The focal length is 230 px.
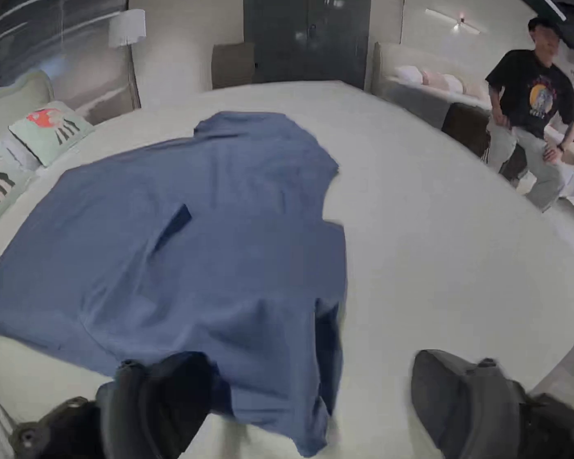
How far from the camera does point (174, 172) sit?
32.4cm

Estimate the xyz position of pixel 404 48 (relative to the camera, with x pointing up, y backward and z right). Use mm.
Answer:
(2213, -2005, 1297)

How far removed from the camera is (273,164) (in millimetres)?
307

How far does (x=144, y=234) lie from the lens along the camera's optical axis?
8.84 inches

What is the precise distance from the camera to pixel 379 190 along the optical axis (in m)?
0.261

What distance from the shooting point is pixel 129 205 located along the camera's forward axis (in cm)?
27.5

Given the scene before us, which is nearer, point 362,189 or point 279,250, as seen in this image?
point 279,250

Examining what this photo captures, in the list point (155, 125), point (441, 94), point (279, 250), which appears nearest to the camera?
point (279, 250)

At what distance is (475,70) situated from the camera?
6.774ft

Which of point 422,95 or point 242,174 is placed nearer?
point 242,174

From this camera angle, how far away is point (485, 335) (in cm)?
12.1

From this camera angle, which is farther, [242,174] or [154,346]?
[242,174]

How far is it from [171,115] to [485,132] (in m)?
1.593

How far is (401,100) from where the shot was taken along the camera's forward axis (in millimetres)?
1955

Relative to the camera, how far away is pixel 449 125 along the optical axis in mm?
1328

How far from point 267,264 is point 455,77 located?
3320mm

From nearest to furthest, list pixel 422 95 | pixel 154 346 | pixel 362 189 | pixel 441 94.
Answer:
pixel 154 346, pixel 362 189, pixel 441 94, pixel 422 95

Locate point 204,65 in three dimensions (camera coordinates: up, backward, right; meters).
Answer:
(1.866, -2.154, -0.985)

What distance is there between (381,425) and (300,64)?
10.010 ft

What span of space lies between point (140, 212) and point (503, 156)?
4.515 feet

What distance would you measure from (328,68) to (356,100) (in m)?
2.274

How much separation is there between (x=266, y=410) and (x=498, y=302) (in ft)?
0.666

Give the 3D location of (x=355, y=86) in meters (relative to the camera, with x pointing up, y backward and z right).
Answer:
(1.839, -2.539, 0.810)
